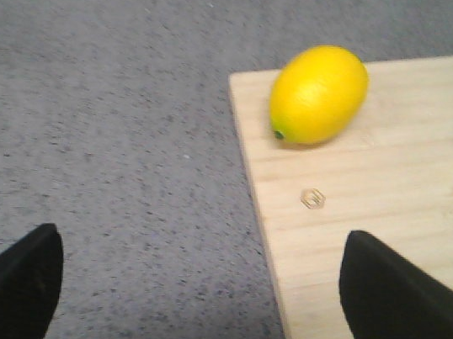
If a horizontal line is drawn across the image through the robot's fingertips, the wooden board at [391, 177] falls above it.
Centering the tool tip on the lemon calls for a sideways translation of 83 mm to the right.
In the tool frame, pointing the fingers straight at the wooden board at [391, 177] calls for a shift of 146 mm to the right and 68 mm down.
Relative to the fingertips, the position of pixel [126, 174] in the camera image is higher.
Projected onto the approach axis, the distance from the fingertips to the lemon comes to 189 mm.
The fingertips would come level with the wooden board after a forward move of 191 mm.
